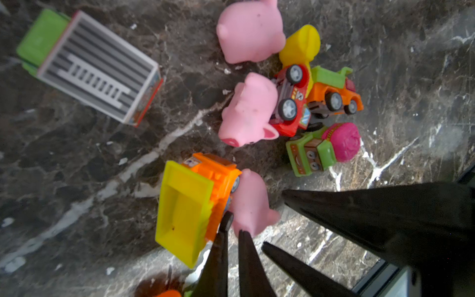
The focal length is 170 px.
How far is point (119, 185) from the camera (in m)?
0.097
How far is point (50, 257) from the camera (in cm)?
8.8
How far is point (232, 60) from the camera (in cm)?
10.7
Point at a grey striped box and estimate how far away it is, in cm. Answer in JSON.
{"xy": [93, 65], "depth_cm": 5.9}
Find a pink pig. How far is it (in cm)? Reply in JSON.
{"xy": [249, 29], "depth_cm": 9.5}
